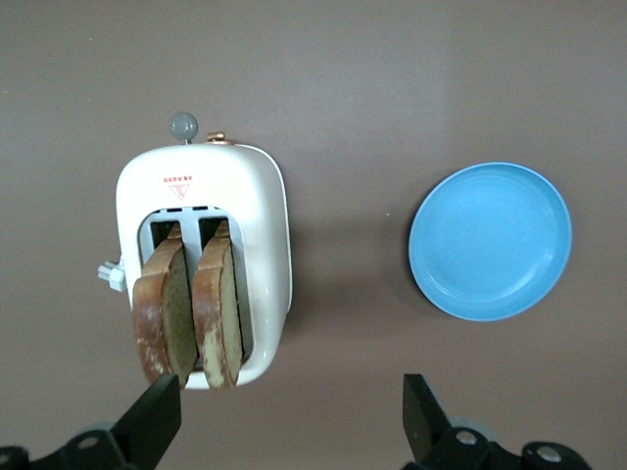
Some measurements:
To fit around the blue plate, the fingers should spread 195 mm.
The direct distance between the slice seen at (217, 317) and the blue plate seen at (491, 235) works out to 367 mm.
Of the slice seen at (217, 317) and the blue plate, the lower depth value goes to the slice.
